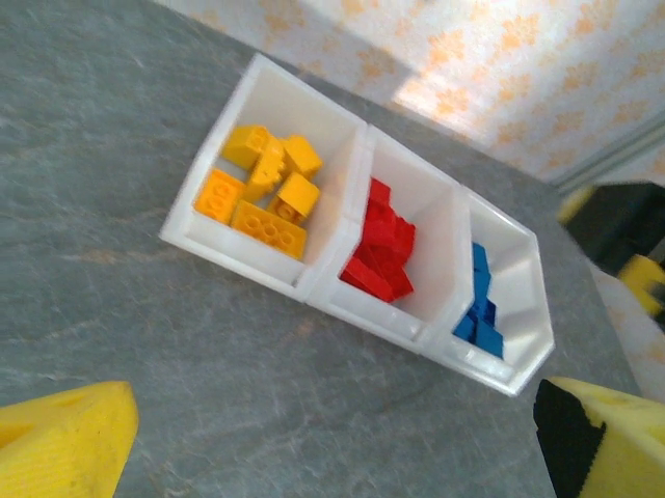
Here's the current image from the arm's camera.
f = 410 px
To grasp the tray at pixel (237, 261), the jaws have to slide left.
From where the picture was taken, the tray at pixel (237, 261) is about 12.0 inches away.
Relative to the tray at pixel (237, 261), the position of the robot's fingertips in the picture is lower.
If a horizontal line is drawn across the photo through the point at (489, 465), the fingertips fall above it.
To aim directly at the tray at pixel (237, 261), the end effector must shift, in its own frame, down.
